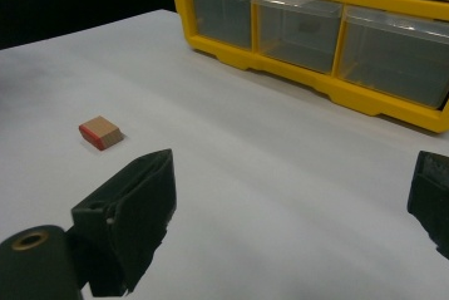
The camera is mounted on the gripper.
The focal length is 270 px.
Prompt: I need the width of the block at 100,133.
1: 3.0 cm 2: 4.5 cm
Response: 1

Prompt: distance from camera to the block at 100,133?
1: 26.1 cm 2: 124.4 cm 3: 57.0 cm
Response: 1

